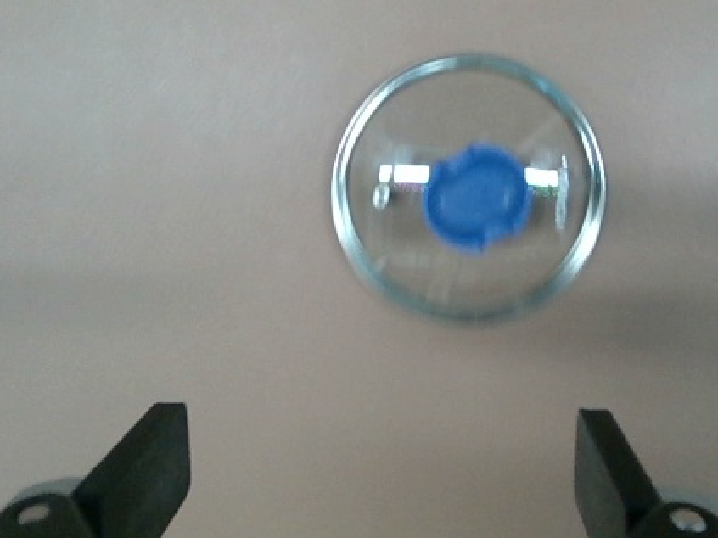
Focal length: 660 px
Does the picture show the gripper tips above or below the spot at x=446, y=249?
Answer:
below
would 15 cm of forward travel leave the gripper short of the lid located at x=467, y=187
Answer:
yes
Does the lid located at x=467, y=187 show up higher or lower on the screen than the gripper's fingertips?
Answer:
higher
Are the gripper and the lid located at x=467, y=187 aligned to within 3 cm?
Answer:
no
